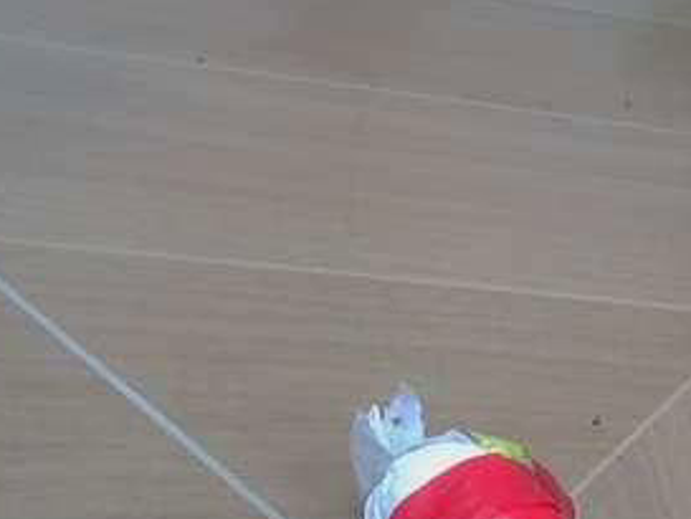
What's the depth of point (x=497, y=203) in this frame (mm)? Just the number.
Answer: 394
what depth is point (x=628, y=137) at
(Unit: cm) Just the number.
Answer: 45.9
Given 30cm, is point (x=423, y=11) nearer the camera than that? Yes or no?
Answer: No.
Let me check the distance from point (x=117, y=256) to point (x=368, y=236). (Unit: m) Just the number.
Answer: 0.087
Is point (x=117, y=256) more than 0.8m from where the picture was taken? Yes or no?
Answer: No.
